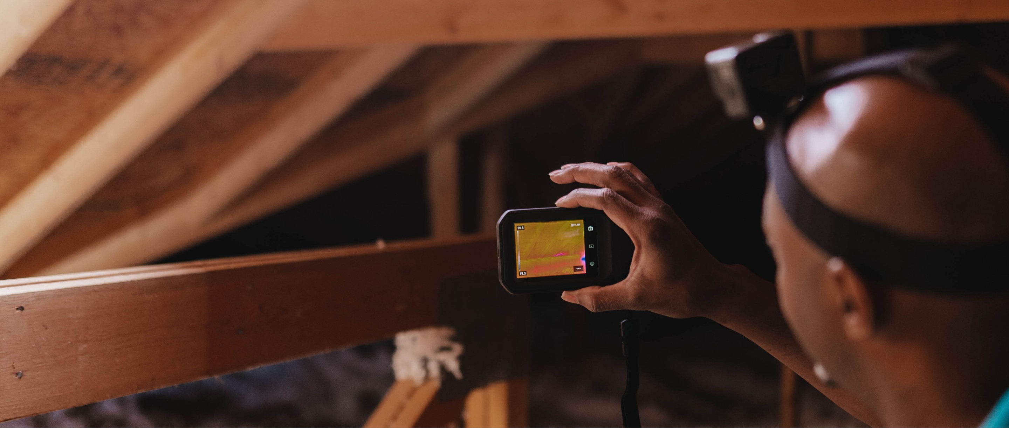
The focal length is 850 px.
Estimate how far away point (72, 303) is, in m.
0.79
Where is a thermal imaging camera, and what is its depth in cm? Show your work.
Location: (560, 250)
Opposite edges: (498, 250), (633, 250)
Apparent size = 633 − 498 = 135 px
Actual size ≈ 12.3 cm
Depth = focal length × actual size ÷ apparent size = 850 × 12.3 ÷ 135 = 77.4 cm
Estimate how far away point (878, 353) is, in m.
0.54
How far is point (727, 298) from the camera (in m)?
0.73
